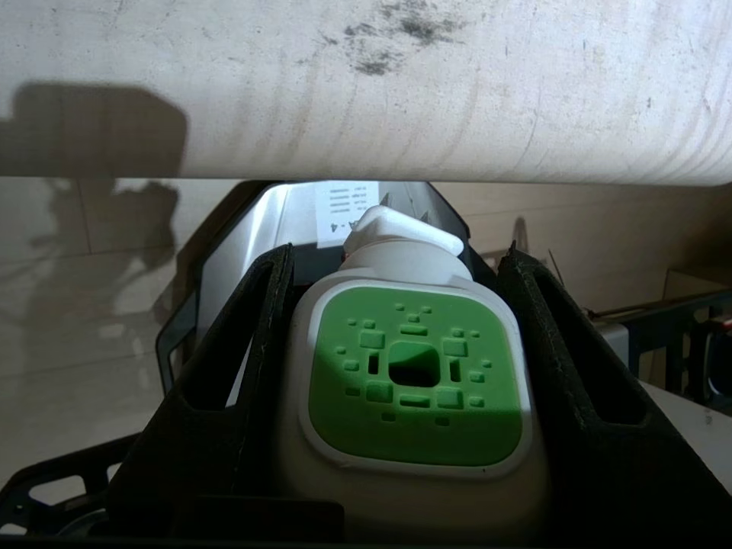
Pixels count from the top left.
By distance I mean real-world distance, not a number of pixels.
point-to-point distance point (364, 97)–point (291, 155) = 36mm
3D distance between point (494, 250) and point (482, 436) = 1135mm
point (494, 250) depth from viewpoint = 1175mm
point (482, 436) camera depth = 79mm
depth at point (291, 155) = 200mm
